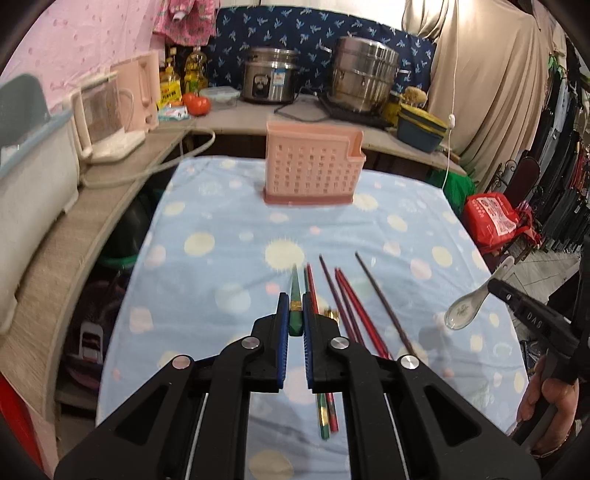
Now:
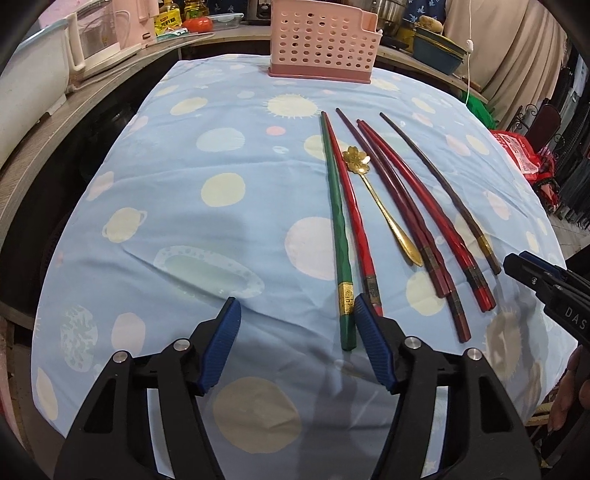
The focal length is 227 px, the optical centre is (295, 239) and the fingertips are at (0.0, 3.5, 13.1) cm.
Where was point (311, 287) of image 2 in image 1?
[297, 408]
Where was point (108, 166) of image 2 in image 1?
[141, 299]
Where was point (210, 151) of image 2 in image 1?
[227, 312]
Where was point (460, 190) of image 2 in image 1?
[409, 324]
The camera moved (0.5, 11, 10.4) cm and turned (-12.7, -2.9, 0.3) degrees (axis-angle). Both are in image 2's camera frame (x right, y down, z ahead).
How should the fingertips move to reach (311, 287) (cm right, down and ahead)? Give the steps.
In image 1: (297, 408)
Lens distortion: too large to triangulate
Depth ≈ 13.2 cm
Right of the camera = (x − centre x) × depth / focal length = (311 − 295) × 13.2 / 227 = 0.9 cm
Down from the camera = (y − centre y) × depth / focal length = (287 − 239) × 13.2 / 227 = 2.8 cm
Offset = (right, down, depth) − fingertips = (0.9, 2.8, 13.2) − (0.0, 3.5, 13.1) = (0.9, -0.7, 0.1) cm
Between the fingers? yes
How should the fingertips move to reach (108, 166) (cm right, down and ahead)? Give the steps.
In image 1: (141, 299)
Lens distortion: too large to triangulate
Depth ≈ 17.9 cm
Right of the camera ≈ -20.8 cm
Down from the camera ≈ -8.1 cm
Offset = (right, down, depth) − fingertips = (-20.8, -8.1, 17.9) − (0.0, 3.5, 13.1) = (-20.8, -11.6, 4.8) cm
Between the fingers? no
